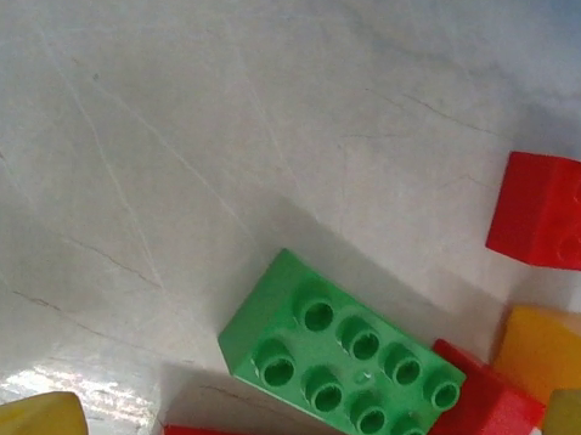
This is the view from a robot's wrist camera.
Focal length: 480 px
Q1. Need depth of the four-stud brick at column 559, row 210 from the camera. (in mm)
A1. 132 millimeters.

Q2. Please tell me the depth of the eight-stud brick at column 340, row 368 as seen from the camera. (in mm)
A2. 120 millimeters.

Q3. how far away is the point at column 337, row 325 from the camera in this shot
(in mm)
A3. 118 millimeters.

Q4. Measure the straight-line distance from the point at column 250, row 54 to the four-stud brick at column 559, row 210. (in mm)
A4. 95 millimeters.

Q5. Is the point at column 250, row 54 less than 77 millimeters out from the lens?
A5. No.

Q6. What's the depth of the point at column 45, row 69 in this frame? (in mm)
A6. 104 millimeters.

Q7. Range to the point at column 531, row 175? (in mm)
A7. 136 millimeters.

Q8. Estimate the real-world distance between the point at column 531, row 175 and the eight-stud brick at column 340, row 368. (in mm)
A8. 78 millimeters.

